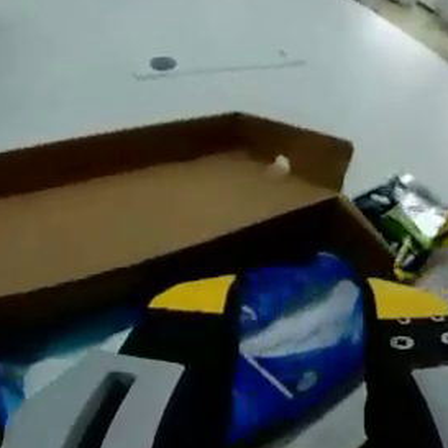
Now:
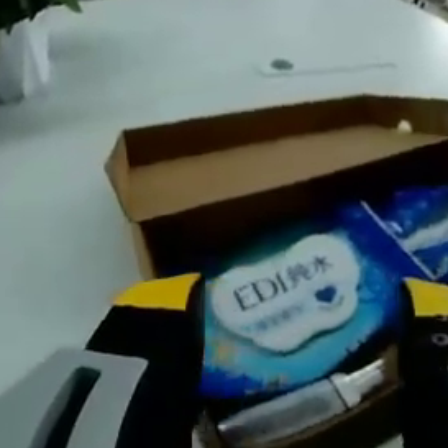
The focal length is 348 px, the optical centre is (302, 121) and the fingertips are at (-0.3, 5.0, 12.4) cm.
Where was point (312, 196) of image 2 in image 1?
[145, 274]
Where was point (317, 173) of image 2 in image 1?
[151, 254]
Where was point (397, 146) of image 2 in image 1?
[264, 209]
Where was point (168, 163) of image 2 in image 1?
[1, 204]
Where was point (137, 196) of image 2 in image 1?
out of view
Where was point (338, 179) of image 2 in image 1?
[178, 256]
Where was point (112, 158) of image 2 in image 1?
out of view
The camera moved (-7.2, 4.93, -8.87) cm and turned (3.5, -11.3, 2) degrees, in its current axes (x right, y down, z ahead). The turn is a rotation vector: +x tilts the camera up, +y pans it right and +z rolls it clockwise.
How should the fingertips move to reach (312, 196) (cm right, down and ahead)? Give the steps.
Match in image 1: (145, 274)
Lens distortion: too large to triangulate
Estimated depth ~ 26.3 cm
Right of the camera = (x - centre x) * depth / focal length = (312 - 302) * 26.3 / 348 = 0.8 cm
Down from the camera = (y - centre y) * depth / focal length = (196 - 121) * 26.3 / 348 = 5.7 cm
From the fingertips = (right, down, depth) - fingertips = (0.8, 5.7, 26.3) - (-0.3, 5.0, 12.4) = (1.1, 0.7, 13.9) cm
Between the fingers? no
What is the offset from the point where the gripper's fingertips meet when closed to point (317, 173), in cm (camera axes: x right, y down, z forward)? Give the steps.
Match in image 1: (151, 254)
Lens distortion: too large to triangulate
Estimated depth ~ 26.1 cm
Right of the camera = (x - centre x) * depth / focal length = (317 - 302) * 26.1 / 348 = 1.1 cm
Down from the camera = (y - centre y) * depth / focal length = (173 - 121) * 26.1 / 348 = 3.9 cm
From the fingertips = (right, down, depth) - fingertips = (1.1, 3.9, 26.1) - (-0.3, 5.0, 12.4) = (1.4, -1.1, 13.7) cm
Between the fingers? no
